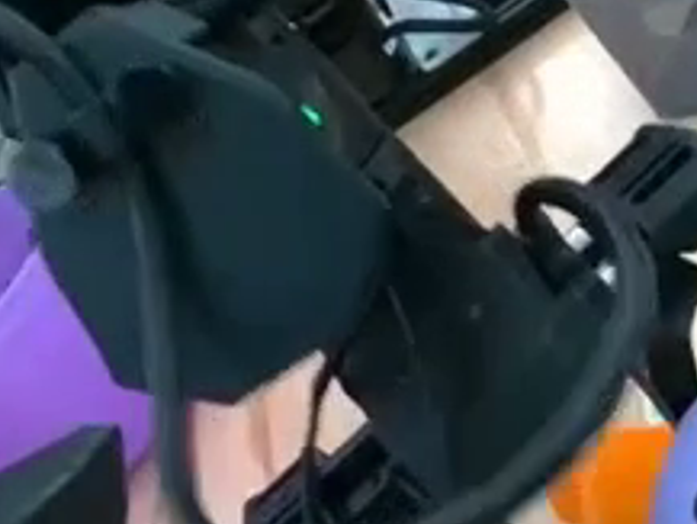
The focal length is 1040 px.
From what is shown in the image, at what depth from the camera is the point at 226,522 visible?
51.0 centimetres

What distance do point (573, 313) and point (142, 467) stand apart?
0.409 metres

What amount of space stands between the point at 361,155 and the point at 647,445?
0.149 m

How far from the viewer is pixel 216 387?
7.91 inches

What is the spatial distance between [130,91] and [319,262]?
46 millimetres

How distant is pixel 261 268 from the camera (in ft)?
0.635

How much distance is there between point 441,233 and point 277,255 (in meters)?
0.077

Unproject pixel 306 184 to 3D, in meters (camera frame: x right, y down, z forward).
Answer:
(-0.008, -0.014, 0.188)

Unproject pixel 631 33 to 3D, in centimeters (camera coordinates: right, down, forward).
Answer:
(13.0, -10.5, 47.9)

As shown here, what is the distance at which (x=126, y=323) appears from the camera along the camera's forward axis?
19.8 cm

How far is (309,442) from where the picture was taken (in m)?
0.311

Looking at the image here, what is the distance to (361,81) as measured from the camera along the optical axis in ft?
2.184

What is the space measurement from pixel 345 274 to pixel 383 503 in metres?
0.112

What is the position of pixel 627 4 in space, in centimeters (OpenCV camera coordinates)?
(12.5, -11.5, 46.8)

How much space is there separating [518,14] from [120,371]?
1.682ft

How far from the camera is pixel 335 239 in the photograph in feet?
0.626

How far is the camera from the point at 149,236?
0.192 m

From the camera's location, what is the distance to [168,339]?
0.195m
